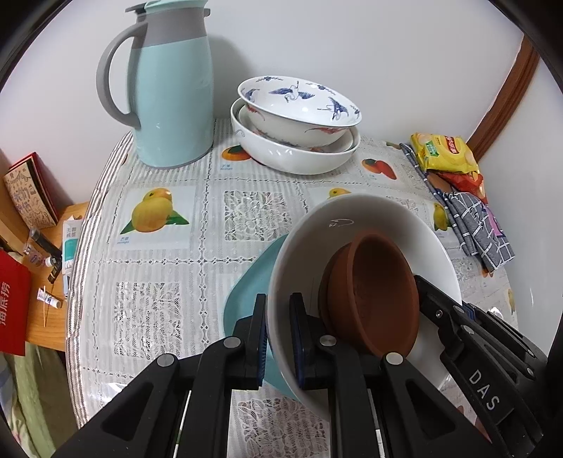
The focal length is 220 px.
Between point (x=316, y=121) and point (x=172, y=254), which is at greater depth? point (x=316, y=121)
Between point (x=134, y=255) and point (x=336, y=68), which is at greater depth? point (x=336, y=68)
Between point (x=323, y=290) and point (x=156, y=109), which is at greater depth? point (x=156, y=109)
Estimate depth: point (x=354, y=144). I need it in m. around 0.271m
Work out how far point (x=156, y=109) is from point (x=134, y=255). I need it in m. around 0.171m
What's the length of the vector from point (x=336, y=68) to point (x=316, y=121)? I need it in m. around 0.130m
